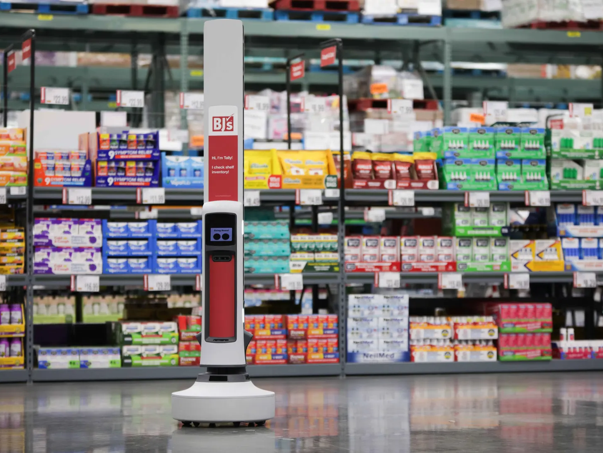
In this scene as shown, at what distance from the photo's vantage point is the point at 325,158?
8553 millimetres

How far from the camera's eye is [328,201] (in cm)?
865

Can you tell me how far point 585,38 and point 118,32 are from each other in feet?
21.4

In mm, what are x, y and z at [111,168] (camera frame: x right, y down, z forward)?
(-1663, -503, 8193)

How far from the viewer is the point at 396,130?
12.1 metres

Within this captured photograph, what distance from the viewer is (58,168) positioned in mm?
8150

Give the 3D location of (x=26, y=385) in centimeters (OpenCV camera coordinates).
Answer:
(-232, 134, 789)

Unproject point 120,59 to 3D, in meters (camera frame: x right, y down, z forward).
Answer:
(-2.44, -2.24, 12.55)

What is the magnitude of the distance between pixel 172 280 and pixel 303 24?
537 centimetres

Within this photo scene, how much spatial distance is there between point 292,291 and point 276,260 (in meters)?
1.26

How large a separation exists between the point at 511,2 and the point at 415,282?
6.19 m

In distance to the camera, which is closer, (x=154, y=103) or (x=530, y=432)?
(x=530, y=432)

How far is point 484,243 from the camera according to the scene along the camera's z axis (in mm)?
8753

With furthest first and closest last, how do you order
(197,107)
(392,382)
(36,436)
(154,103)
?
(154,103)
(197,107)
(392,382)
(36,436)

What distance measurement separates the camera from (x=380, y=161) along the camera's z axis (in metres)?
8.66

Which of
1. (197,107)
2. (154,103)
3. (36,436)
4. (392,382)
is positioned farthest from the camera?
(154,103)

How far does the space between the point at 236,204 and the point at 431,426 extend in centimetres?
172

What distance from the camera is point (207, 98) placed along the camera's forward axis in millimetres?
5591

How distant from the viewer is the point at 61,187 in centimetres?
811

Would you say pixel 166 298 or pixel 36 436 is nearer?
pixel 36 436

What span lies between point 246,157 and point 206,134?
2.79 m

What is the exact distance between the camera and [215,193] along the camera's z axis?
5.55 metres

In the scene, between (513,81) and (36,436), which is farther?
(513,81)
